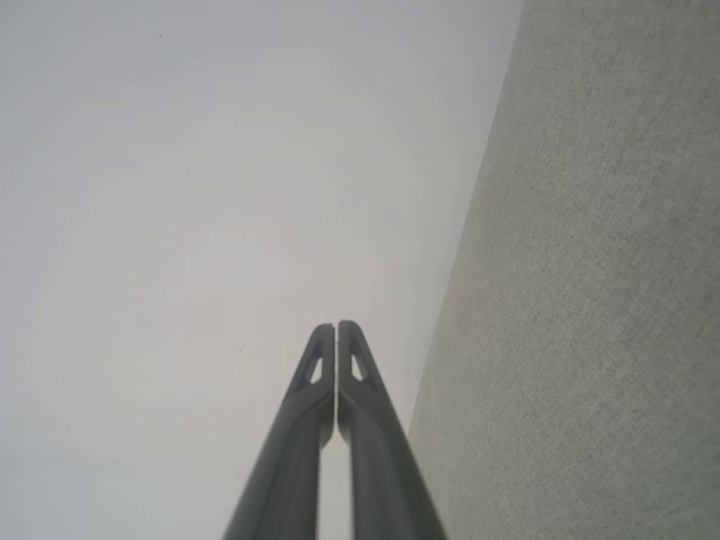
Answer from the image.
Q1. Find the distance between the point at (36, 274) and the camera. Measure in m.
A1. Around 0.584 metres

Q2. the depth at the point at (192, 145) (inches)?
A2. Around 20.4 inches

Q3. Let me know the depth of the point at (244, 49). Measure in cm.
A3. Around 46.5 centimetres

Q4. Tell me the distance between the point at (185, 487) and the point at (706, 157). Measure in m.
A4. Around 1.029 metres

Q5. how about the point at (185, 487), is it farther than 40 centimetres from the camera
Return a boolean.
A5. True

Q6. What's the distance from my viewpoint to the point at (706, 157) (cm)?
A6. Around 14.0 centimetres

